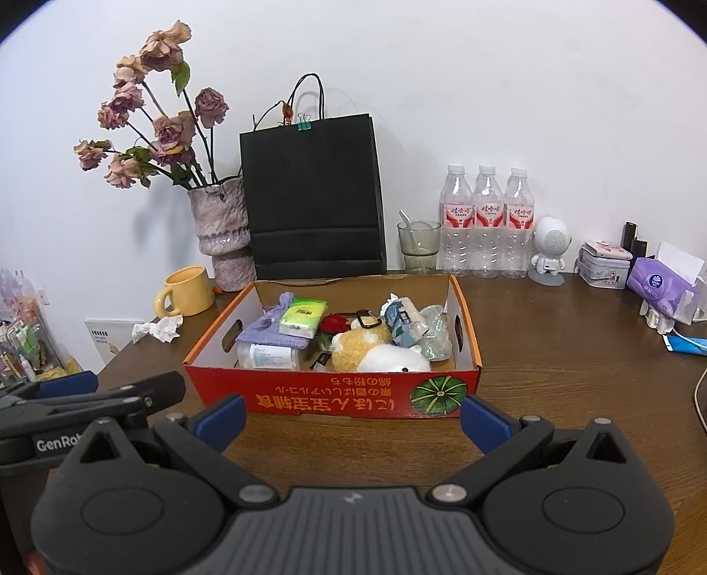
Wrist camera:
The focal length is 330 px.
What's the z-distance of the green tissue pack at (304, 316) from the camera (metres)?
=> 0.42 metres
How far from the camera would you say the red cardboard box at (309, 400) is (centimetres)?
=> 34 centimetres
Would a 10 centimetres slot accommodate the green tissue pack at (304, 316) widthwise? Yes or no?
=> yes
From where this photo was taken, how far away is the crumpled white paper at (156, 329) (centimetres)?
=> 54 centimetres
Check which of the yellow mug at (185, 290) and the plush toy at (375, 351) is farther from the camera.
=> the yellow mug
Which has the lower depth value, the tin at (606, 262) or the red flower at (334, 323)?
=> the red flower
